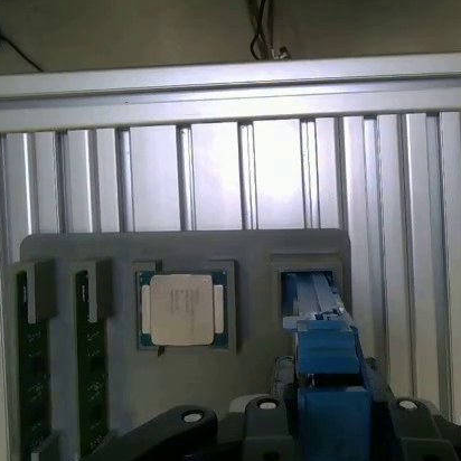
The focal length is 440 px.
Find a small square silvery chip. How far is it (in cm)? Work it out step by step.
Pixel: (181, 298)
Edges: (181, 274), (181, 345)
Size in pixels = 345 - 274 = 71 px
True size ≈ 4.1 cm
Distance = focal length × true size / size in pixels = 440 × 4.1 / 71 = 25.4 cm
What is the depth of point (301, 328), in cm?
11.9
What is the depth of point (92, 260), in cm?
25.8
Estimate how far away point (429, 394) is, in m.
0.276
